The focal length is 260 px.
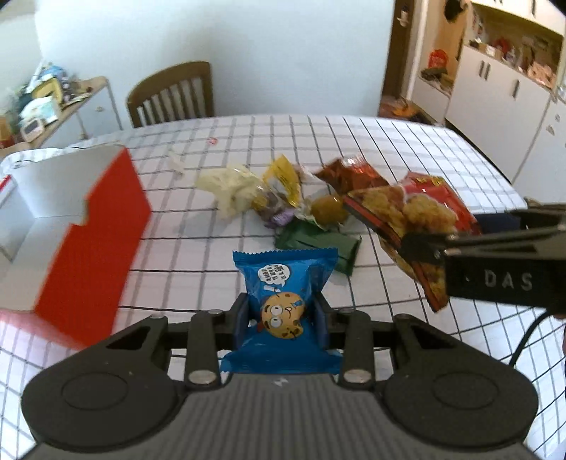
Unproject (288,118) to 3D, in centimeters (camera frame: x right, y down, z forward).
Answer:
(1.5, -24.1, 50.8)

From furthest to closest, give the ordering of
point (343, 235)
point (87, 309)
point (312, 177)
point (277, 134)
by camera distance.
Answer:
point (277, 134), point (312, 177), point (343, 235), point (87, 309)

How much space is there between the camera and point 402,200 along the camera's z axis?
165 millimetres

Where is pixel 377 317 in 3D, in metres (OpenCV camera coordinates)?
(0.095, 0.080, 0.240)

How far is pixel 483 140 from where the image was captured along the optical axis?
5.174ft

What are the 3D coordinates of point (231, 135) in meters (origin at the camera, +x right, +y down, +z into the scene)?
(-0.092, -0.186, 0.461)

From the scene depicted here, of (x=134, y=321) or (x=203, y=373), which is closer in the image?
(x=203, y=373)

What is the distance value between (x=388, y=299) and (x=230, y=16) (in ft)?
3.663

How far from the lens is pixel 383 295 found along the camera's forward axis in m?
0.256

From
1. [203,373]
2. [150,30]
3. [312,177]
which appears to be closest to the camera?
[203,373]

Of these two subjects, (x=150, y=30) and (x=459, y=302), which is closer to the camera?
(x=459, y=302)

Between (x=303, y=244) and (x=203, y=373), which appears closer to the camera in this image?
(x=203, y=373)

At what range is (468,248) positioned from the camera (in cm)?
10.0

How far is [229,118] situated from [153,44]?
2.471ft

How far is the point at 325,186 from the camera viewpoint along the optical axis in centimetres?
36.6

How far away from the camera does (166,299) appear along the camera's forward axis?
0.251 m

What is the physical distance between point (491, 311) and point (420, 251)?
19.9cm

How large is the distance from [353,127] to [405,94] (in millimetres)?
2746

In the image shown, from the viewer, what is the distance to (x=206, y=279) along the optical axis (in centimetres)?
26.9

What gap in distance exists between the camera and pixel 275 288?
0.136 metres

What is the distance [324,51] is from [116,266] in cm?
113.7

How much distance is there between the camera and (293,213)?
1.013 feet

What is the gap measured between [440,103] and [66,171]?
2.822 m
